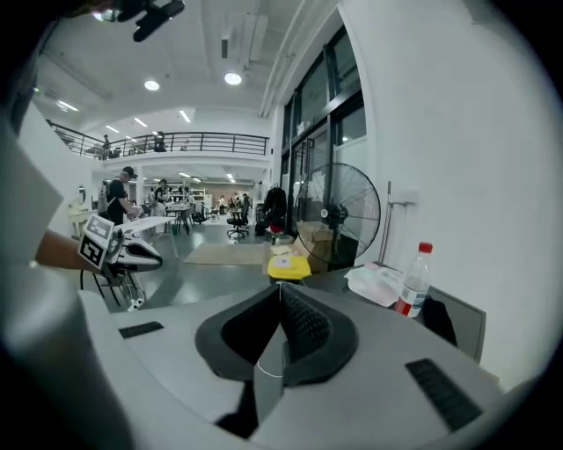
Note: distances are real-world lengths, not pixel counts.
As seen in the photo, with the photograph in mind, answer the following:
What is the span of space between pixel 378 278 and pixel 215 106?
634.8cm

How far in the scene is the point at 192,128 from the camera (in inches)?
154.55

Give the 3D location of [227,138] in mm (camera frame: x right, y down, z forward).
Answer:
(-2106, -3073, 4330)

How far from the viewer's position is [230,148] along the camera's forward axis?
4487 millimetres

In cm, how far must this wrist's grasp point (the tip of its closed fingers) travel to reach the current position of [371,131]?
131.6

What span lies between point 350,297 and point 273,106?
5.69 metres

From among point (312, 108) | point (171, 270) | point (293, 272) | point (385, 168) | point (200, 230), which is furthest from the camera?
point (200, 230)

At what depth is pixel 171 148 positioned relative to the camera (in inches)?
145.75

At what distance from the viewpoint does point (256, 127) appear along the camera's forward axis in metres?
4.61

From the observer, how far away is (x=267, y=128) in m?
4.73

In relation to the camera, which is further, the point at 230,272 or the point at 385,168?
the point at 230,272

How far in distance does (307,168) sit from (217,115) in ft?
14.89

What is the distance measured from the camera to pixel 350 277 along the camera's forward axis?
42.7cm

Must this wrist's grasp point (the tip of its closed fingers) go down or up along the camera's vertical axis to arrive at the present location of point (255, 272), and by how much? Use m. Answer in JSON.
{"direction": "down", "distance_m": 0.784}

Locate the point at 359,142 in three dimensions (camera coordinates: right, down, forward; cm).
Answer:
(93.9, -95.7, 138.1)

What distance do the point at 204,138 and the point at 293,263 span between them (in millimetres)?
5454

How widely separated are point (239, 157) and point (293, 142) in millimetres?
2422

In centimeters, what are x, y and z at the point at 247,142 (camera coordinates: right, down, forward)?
(-138.0, -298.3, 462.5)

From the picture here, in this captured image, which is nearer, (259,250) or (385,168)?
(385,168)

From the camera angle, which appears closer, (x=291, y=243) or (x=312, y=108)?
(x=291, y=243)

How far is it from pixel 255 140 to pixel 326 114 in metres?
3.69

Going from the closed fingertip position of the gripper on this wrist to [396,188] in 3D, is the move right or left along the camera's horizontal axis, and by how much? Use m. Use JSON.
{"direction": "right", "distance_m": 0.780}

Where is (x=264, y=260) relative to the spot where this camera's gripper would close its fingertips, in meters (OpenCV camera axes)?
(-0.347, 0.703, 2.290)

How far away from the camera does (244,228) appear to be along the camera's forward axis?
15.165ft

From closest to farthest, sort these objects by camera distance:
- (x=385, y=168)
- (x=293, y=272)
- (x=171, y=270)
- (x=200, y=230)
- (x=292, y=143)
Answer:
(x=385, y=168)
(x=293, y=272)
(x=171, y=270)
(x=292, y=143)
(x=200, y=230)

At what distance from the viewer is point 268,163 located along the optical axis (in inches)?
191.45

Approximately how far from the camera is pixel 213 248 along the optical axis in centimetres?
270.5
